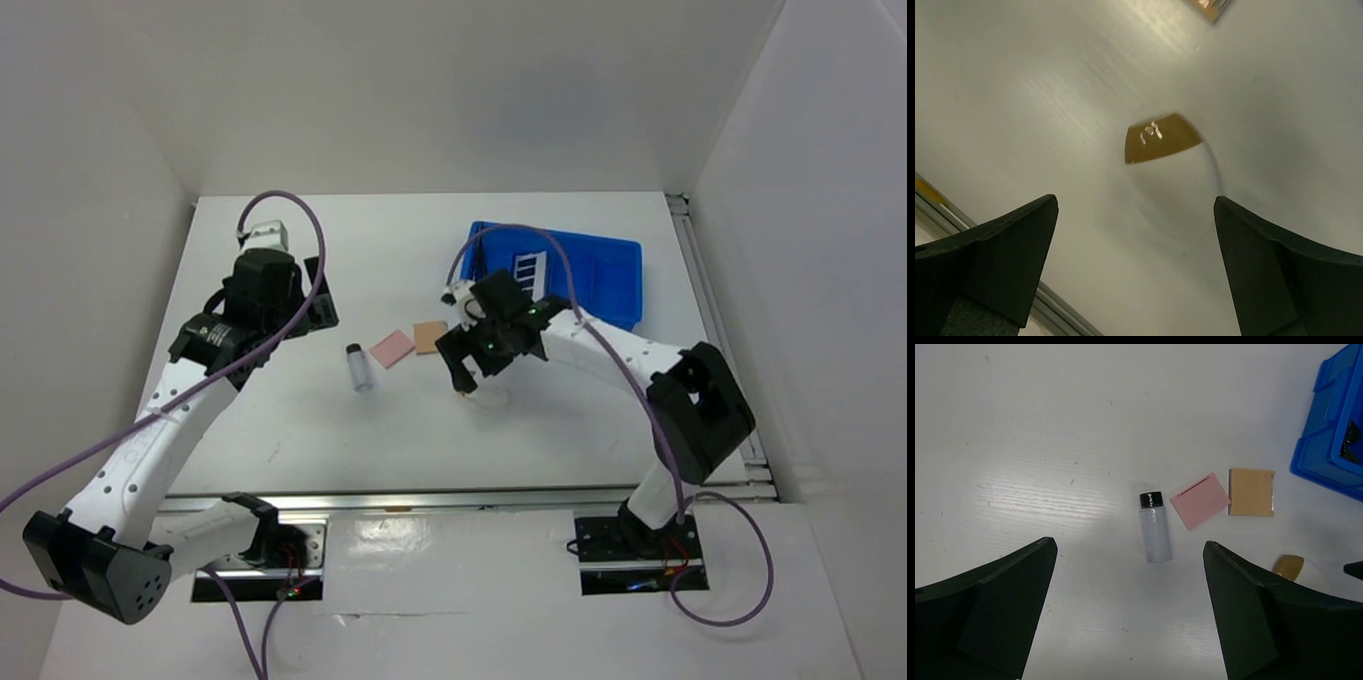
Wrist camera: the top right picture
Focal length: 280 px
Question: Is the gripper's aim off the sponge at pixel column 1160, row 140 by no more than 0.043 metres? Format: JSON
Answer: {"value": true}

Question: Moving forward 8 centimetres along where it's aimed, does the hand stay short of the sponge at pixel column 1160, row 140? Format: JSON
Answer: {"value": false}

